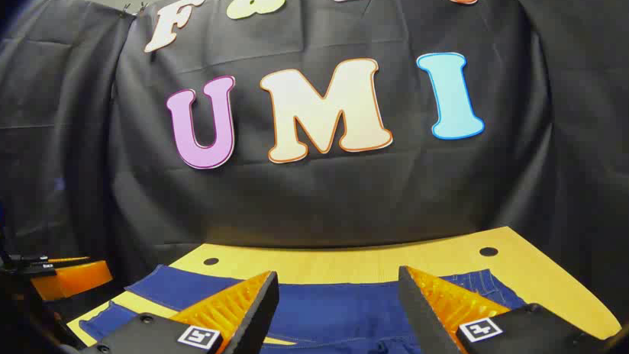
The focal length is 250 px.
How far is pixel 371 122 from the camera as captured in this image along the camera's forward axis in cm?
67.6

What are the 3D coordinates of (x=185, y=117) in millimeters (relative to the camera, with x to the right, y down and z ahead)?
(-461, -227, 755)

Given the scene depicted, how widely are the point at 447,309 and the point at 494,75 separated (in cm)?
86.0

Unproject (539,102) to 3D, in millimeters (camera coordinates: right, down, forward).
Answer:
(803, -296, 558)

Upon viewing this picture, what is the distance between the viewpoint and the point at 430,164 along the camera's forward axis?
0.666 meters

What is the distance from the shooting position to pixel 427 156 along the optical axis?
2.181ft

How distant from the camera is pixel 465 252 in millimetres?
580

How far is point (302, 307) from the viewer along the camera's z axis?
454 mm

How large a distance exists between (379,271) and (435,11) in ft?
3.234

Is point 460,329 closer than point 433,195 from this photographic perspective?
Yes

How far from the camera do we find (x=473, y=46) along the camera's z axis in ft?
1.934

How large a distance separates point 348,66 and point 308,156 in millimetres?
332

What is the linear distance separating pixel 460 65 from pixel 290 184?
2.297 feet

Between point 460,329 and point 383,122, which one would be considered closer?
point 460,329

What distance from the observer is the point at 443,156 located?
656 mm

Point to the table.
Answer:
[365, 262]

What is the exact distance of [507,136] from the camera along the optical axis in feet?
1.999
